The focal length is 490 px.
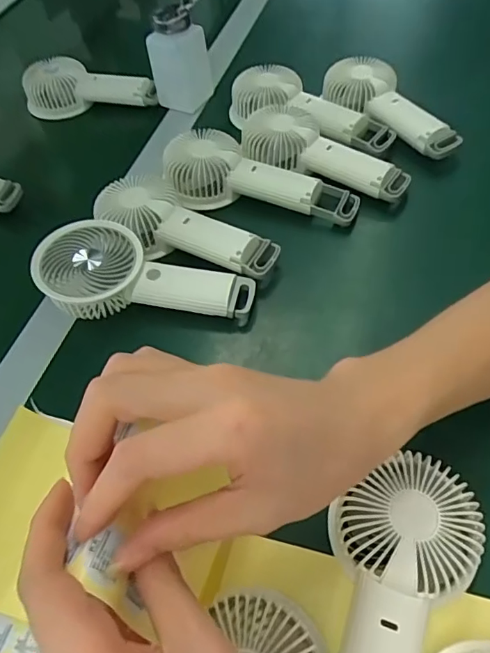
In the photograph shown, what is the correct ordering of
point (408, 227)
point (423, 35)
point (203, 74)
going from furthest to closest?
point (423, 35) > point (203, 74) > point (408, 227)

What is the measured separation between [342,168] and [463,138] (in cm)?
13.7

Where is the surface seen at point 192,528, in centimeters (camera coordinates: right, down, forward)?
(-2.2, 8.4, 20.5)

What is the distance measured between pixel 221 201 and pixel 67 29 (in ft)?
2.76

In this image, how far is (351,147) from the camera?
0.51 meters

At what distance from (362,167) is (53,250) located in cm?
30.1

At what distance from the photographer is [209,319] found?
0.42 metres

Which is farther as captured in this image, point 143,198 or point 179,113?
point 179,113

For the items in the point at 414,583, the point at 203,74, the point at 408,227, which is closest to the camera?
the point at 414,583

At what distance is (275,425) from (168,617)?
87 millimetres

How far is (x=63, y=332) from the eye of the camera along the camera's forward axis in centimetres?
43.5

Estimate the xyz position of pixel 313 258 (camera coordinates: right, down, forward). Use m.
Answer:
(0.064, -0.063, 0.455)

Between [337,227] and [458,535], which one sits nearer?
[458,535]

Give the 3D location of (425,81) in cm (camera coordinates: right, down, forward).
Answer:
(32.5, -44.1, 88.0)

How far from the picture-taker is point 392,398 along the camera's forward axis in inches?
9.28

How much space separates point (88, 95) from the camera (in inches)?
24.27

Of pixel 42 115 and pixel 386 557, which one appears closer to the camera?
pixel 386 557

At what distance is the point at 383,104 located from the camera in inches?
20.71

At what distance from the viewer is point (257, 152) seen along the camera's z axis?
1.659 ft

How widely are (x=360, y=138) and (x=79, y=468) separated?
457mm

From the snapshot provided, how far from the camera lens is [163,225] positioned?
1.470ft

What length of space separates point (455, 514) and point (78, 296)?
308 mm

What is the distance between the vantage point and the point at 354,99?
0.54m
